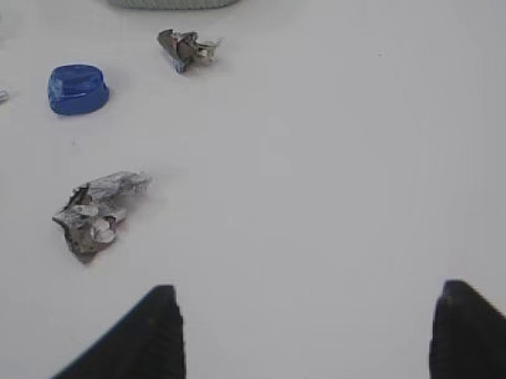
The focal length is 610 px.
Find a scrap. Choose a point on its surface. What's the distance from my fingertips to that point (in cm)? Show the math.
Where the fingertips would meet: pixel (304, 300), depth ≈ 12.1 cm
Scrap: pixel (98, 216), depth ≈ 38.0 cm
Forward = object depth - fingertip depth = 38.0 - 12.1 = 25.9 cm
Right of the fingertips ≈ -13.0 cm
Down from the fingertips ≈ 0.2 cm
Distance = √(forward² + right² + down²) = √(25.9² + (-13.0)² + 0.2²) = 29.0 cm
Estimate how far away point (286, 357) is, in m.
0.340
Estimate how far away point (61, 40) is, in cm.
49.5
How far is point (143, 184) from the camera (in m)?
0.398
